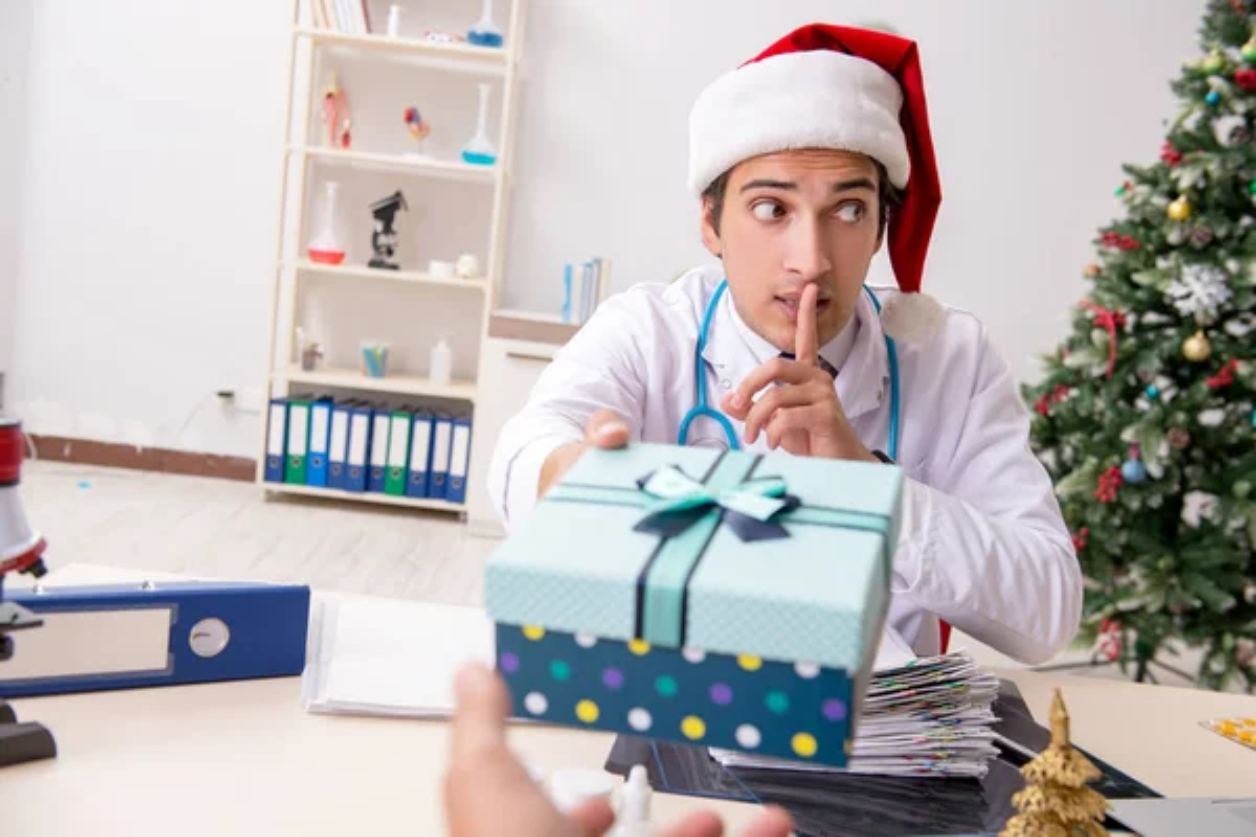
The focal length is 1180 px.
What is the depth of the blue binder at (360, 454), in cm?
432.4
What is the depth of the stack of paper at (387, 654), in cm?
118.8
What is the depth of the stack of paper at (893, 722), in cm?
103.5
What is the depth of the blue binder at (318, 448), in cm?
432.8
